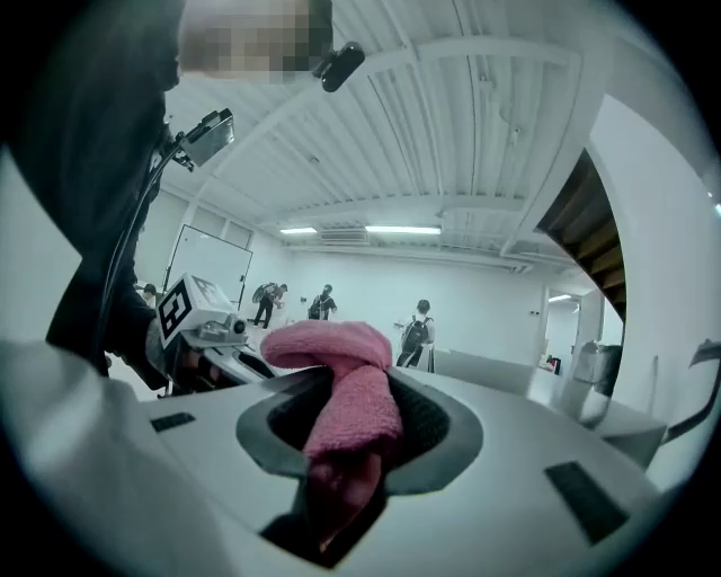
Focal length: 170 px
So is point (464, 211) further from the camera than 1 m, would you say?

yes

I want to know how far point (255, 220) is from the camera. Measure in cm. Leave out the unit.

411.2

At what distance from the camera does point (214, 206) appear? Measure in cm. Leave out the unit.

325.4

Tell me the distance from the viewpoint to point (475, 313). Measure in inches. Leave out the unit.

112.6

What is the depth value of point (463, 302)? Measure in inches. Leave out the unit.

118.1

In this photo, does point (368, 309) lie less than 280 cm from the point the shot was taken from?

no

